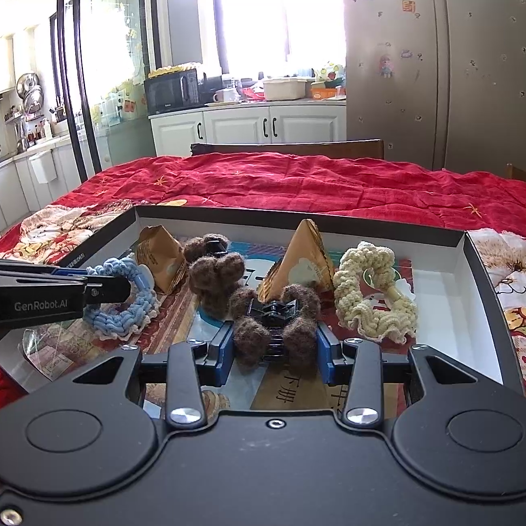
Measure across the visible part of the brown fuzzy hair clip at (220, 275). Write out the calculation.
Actual size ≈ 3.5 cm
Edge pixels: (188, 281), (244, 271)
Size in pixels = sqrt((244 - 188)^2 + (281 - 271)^2) = 57 px
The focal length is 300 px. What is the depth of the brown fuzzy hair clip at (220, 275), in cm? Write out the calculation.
Distance = focal length * actual size / size in pixels = 300 * 3.5 / 57 = 18.4 cm
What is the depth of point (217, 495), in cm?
3.5
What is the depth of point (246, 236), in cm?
26.9
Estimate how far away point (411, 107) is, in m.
1.054
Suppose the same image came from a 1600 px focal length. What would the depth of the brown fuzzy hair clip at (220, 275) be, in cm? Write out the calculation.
Distance = focal length * actual size / size in pixels = 1600 * 3.5 / 57 = 98.2 cm
